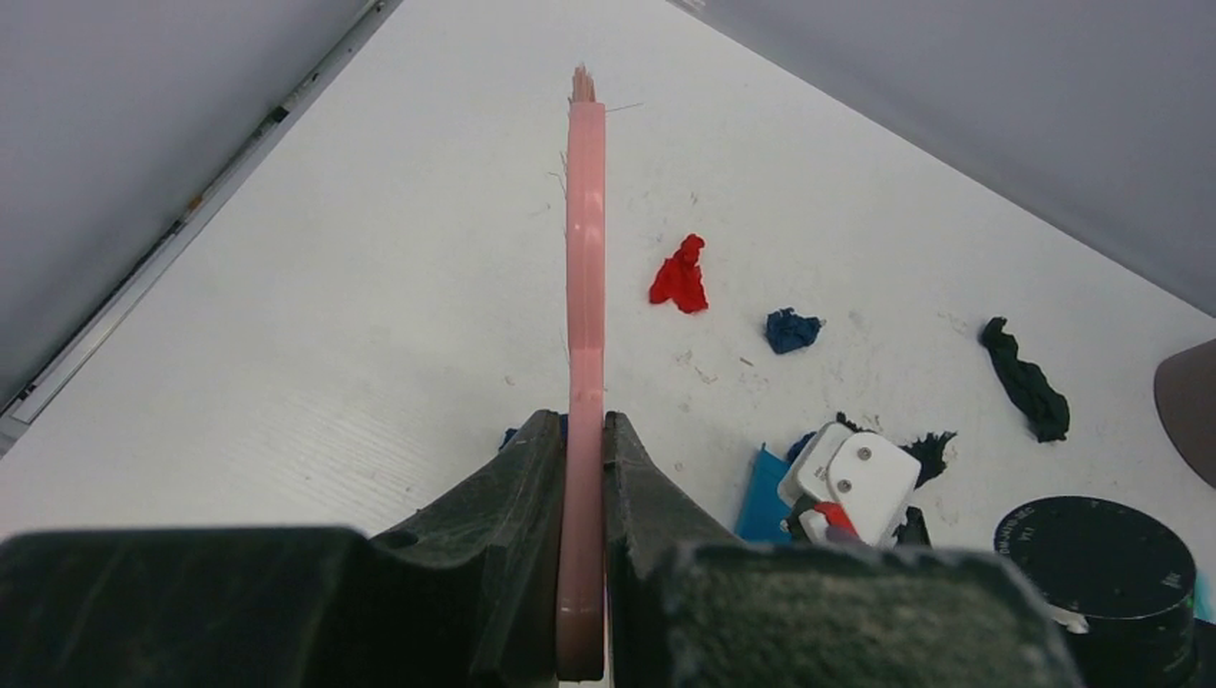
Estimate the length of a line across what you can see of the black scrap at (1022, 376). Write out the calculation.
Physical span ≈ 12.2 cm
Endpoints: (987, 324), (1064, 437)
Span in pixels = √((1064 − 987)² + (437 − 324)²) = 137 px
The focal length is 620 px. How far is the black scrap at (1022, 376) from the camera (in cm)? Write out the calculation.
Distance = focal length × physical span / span in pixels = 620 × 12.2 / 137 = 55.2 cm
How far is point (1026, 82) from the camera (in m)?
0.607
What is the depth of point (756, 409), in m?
0.489
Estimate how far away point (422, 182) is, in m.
0.475
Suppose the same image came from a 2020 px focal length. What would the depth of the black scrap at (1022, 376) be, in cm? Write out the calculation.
Distance = focal length × physical span / span in pixels = 2020 × 12.2 / 137 = 179.9 cm
